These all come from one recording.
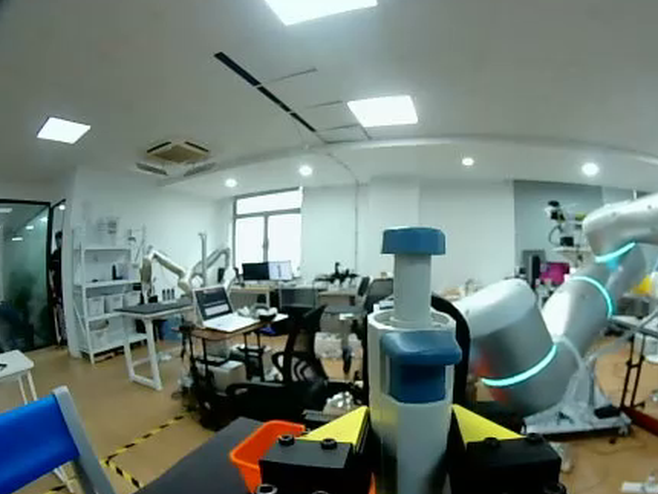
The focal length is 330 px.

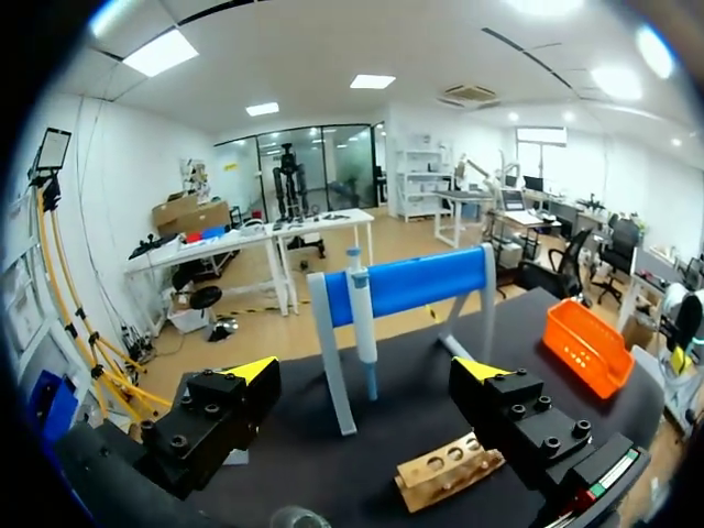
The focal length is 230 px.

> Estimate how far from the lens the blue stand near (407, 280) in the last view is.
0.3 m.
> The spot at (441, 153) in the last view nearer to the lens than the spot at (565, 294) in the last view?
No.
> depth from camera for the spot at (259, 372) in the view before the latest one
2.6 m.
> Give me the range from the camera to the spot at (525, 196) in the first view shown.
4.6 m.
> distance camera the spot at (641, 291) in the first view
2.7 m.
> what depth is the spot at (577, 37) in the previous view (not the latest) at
1.3 m.
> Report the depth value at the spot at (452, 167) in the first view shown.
4.4 m.
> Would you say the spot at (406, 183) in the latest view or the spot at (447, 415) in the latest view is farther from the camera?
The spot at (406, 183) in the latest view.
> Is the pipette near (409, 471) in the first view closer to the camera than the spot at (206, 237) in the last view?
Yes.
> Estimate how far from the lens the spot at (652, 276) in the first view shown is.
2.4 m.
